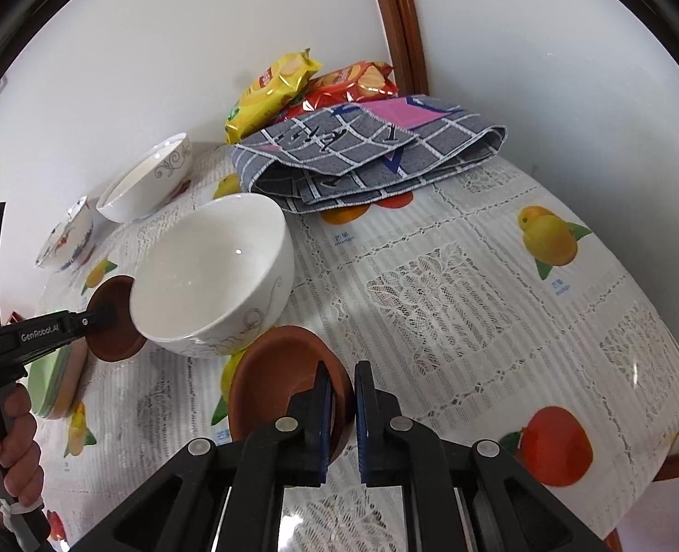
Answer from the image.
> Depth to the spot at pixel (344, 466), please. Use cm. Write numbers in words.
Twelve centimetres
> Distance of the spot at pixel (302, 67) from the lens, in cm? Write numbers in words.
Thirty-one centimetres
> Which is the more faraway one, the spot at pixel (568, 265) or the spot at pixel (370, 152)?
The spot at pixel (370, 152)
> If I'm looking through this camera, how far away is the spot at pixel (200, 226), in cm? Write numbers in words.
Twenty centimetres
> Out of the spot at pixel (167, 258) and the spot at pixel (428, 97), which is closer in?
The spot at pixel (167, 258)
> Find the real distance, not the image one, between the spot at pixel (428, 97) and the spot at pixel (344, 466). Use cm. Write numbers in words.
Thirty-nine centimetres
> Find the distance between the spot at pixel (568, 265) and the spot at pixel (200, 226). Use cm. Write numbers in words.
Twenty-nine centimetres
